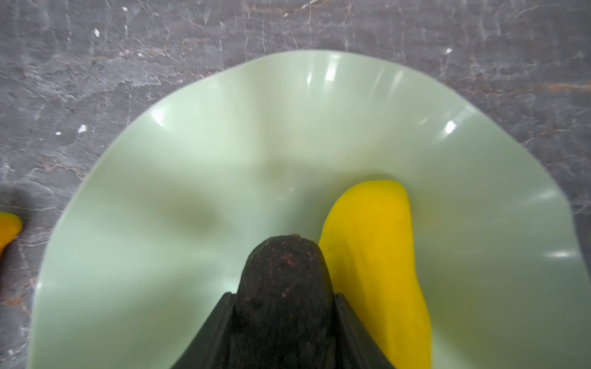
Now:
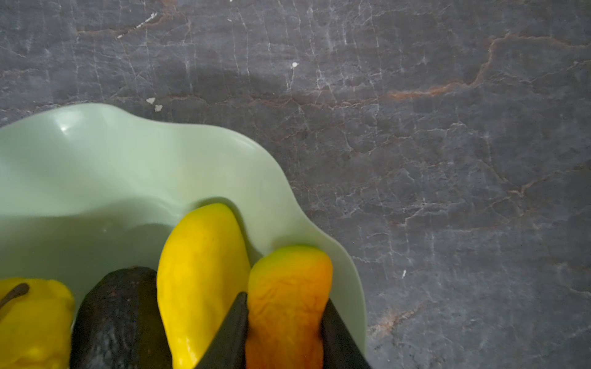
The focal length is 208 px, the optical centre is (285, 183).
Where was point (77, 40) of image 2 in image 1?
[248, 15]
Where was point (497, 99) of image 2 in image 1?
out of view
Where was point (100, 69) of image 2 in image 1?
[267, 42]
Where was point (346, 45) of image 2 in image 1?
[500, 35]
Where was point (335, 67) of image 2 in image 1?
[488, 56]
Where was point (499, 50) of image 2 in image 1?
out of view
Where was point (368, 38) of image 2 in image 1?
[522, 30]
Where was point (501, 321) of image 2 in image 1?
out of view
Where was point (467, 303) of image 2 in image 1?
out of view
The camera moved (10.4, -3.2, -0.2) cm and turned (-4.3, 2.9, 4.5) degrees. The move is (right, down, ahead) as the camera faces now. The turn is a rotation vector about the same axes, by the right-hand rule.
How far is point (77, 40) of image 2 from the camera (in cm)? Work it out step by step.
Same point in image 1: (248, 15)
Lens distortion: small, but non-square pixels can throw off triangulation
Estimated depth: about 14.9 cm
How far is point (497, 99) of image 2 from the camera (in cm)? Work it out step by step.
Same point in image 1: out of view, so can't triangulate
Estimated depth: about 17.6 cm
